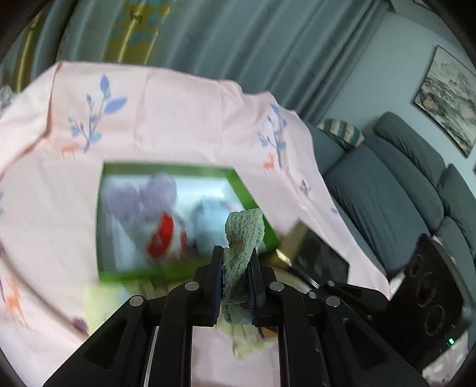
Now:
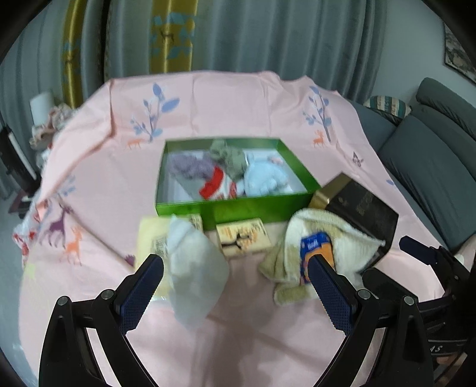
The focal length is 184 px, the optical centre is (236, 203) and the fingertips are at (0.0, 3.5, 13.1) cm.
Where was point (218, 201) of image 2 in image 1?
[169, 266]
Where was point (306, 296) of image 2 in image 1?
[264, 349]
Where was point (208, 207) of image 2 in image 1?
[159, 274]
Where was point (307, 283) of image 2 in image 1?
[264, 338]
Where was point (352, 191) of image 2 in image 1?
[310, 246]
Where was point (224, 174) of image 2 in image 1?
[174, 222]
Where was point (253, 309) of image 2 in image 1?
[217, 368]
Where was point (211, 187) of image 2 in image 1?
[160, 243]
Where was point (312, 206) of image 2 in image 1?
[271, 264]
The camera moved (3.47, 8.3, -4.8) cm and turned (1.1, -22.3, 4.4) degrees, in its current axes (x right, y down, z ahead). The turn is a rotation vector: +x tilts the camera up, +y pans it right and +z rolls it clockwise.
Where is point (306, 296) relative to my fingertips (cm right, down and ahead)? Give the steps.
In image 1: (264, 349)
Lens distortion: too large to triangulate
Depth by eye: about 22.0 cm
Right of the camera: about 9.8 cm
Down from the camera: about 13.1 cm
From the fingertips = (right, down, depth) - fingertips = (9.8, 13.1, 22.0) - (0.0, 3.5, 13.1) = (9.8, 9.6, 8.9) cm
Between the fingers? no
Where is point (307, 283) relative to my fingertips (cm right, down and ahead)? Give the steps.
In image 1: (264, 338)
Lens distortion: too large to triangulate
Depth by eye: about 22.2 cm
Right of the camera: about 9.8 cm
Down from the camera: about 11.0 cm
From the fingertips = (right, down, depth) - fingertips = (9.8, 11.0, 22.2) - (0.0, 3.5, 13.1) = (9.8, 7.5, 9.1) cm
Between the fingers? no
